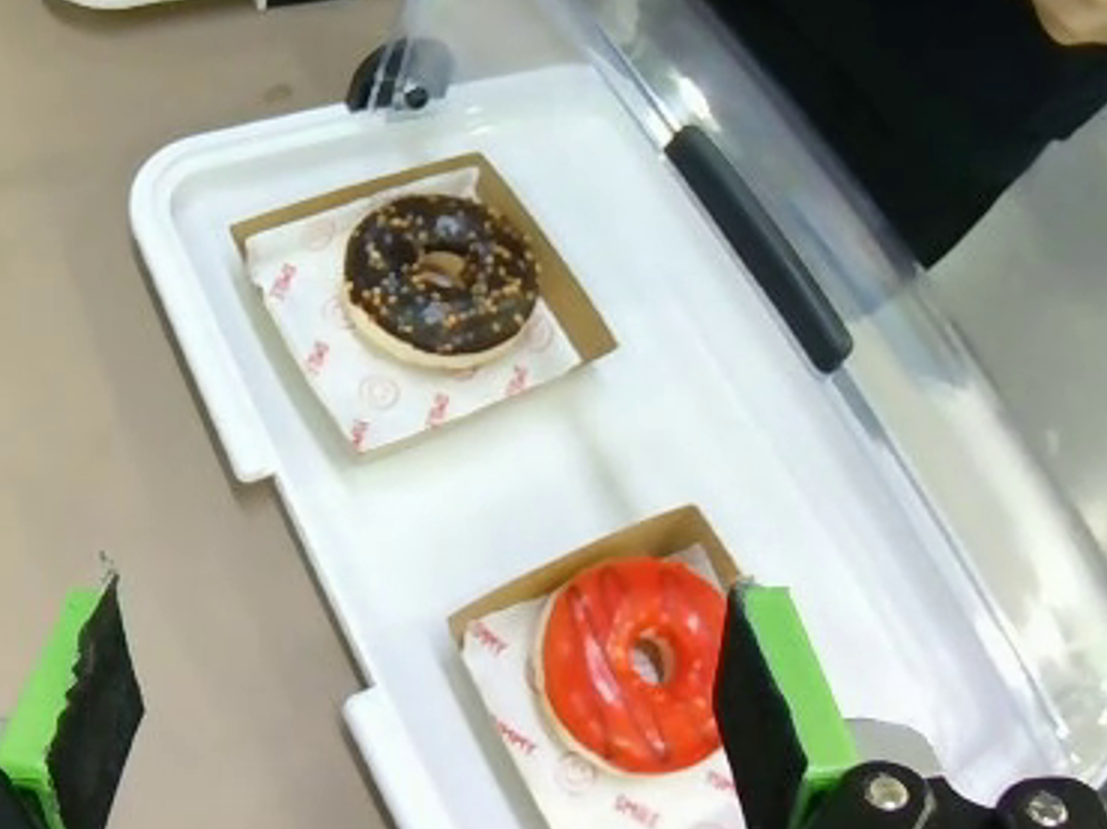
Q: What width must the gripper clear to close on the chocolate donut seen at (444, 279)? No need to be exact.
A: 0.09 metres wide.
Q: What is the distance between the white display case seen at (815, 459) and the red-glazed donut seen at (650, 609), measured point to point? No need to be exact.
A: 0.15 metres
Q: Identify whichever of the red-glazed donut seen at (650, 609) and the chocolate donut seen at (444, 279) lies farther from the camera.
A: Looks like the chocolate donut.
